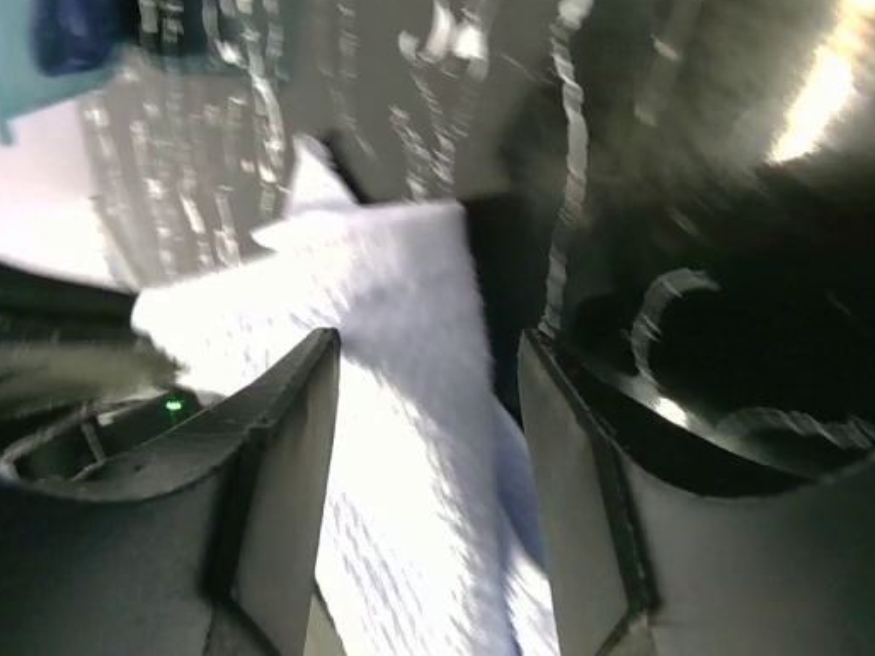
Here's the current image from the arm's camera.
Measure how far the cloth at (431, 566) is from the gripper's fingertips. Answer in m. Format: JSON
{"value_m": 0.059}
